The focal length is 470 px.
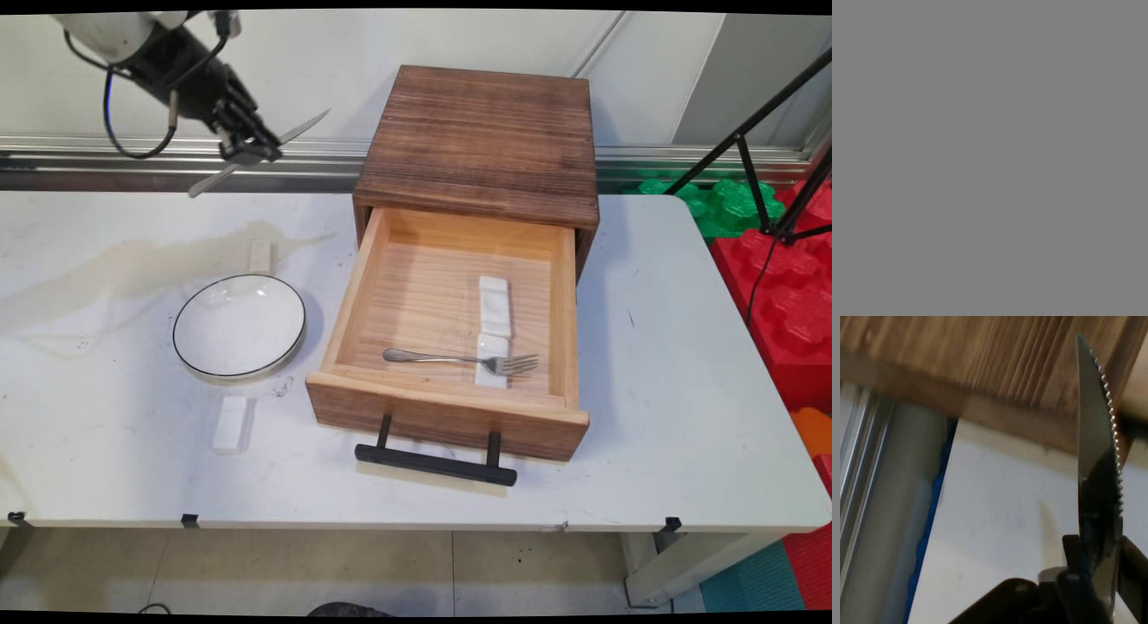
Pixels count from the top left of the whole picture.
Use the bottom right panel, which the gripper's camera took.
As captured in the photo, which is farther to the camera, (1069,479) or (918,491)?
(918,491)

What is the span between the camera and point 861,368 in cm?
42.4

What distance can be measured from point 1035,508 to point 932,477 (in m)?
0.125

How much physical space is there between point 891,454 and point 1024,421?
8.21 inches

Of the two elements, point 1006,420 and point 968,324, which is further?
point 1006,420

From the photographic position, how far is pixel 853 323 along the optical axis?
15.18 inches

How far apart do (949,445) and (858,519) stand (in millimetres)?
132

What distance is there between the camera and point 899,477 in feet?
1.710

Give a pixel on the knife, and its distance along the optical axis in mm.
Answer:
[1097, 474], 160 mm

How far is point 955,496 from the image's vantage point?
0.479 meters

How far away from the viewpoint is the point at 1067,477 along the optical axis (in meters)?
0.443

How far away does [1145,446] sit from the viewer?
423 mm

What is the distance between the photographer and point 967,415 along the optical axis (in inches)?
17.66

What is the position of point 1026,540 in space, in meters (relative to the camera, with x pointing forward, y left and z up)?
(0.445, -0.031, -0.068)

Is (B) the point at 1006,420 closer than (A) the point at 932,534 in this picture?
Yes

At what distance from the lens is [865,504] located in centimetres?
52.1

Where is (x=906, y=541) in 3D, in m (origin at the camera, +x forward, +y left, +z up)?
(0.502, 0.093, -0.076)

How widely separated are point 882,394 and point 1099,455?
401 millimetres
